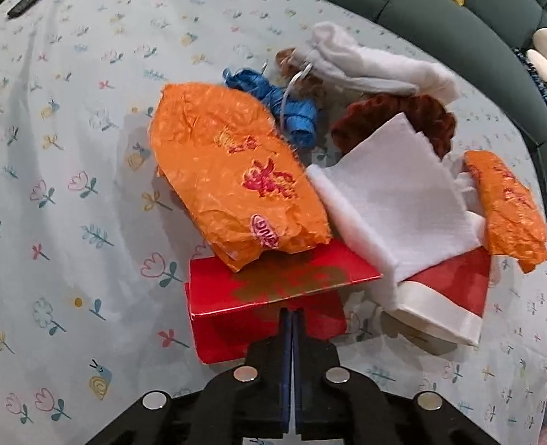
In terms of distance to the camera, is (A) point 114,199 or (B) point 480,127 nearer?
(A) point 114,199

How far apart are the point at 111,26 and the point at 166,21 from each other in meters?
0.059

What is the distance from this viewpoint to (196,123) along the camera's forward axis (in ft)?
0.535

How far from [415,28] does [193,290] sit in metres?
0.799

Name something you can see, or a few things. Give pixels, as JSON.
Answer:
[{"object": "red box", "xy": [262, 311]}]

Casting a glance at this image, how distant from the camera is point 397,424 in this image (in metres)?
0.059

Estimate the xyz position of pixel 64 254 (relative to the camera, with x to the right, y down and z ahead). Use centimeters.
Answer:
(-12.5, 1.7, 14.3)

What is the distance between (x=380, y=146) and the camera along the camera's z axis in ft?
0.562

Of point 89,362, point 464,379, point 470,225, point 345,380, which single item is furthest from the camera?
point 464,379

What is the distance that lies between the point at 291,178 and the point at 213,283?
0.070 meters

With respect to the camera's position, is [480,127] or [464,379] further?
[480,127]

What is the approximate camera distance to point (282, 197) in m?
0.148

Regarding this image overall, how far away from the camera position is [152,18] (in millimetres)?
230

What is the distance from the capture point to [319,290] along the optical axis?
0.132m

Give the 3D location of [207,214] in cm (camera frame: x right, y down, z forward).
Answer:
(-3.0, -0.4, 13.3)

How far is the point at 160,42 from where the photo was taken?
21.9cm

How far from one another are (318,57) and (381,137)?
0.079 m

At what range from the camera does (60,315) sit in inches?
5.14
